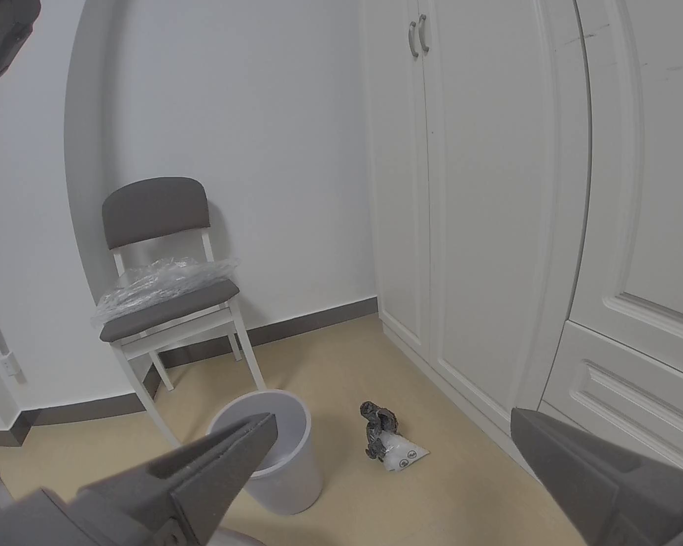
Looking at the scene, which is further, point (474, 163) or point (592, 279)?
point (474, 163)

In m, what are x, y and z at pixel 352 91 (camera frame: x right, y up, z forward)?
(0.019, 0.835, 1.040)

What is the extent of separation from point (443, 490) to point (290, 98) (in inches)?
56.76

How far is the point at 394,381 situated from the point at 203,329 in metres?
0.644

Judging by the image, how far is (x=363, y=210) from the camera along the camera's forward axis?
121.4 cm

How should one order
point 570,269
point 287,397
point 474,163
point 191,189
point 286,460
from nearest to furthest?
point 570,269 → point 286,460 → point 474,163 → point 287,397 → point 191,189

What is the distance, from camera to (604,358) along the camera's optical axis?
23.4 centimetres

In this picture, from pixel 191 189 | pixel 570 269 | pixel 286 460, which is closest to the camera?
pixel 570 269

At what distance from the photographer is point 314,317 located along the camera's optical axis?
4.184 ft

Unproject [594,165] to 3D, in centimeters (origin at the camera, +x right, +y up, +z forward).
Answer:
(33.1, 15.6, 22.4)

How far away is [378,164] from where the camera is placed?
85.7cm

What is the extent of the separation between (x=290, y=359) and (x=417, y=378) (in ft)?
1.797

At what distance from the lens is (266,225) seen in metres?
1.099

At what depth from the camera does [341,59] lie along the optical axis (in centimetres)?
98.0

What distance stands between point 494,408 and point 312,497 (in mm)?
488

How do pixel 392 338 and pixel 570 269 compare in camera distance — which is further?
pixel 392 338

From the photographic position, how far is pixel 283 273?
46.36 inches

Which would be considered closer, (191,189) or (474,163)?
(474,163)

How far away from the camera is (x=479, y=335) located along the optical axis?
52.1 cm

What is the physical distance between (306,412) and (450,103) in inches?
28.72

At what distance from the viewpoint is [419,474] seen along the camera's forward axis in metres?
0.500

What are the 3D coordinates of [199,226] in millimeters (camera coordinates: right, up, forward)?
(-532, 174, 905)

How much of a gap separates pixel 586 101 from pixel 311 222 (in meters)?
1.052
